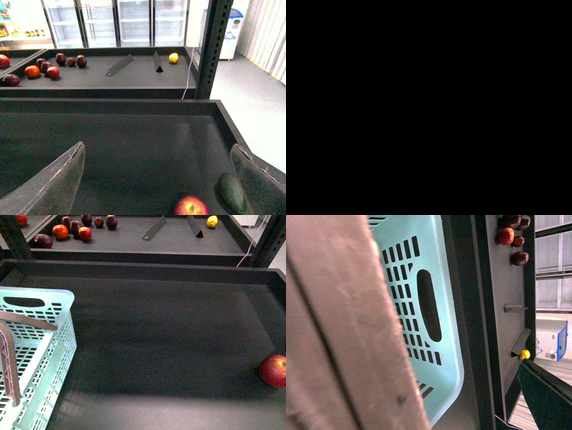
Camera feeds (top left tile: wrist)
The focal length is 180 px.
which is deeper the surface at (4, 68) or the apple at pixel (191, 207)
Answer:
The surface at (4, 68)
Could you estimate how far the surface at (248, 182) is from the camera (cm)?
Answer:
Approx. 8.5 centimeters
Compute the norm of the vector from the surface at (131, 141) to the apple at pixel (191, 207). In cm, please.
Answer:
Approx. 31.4 centimeters
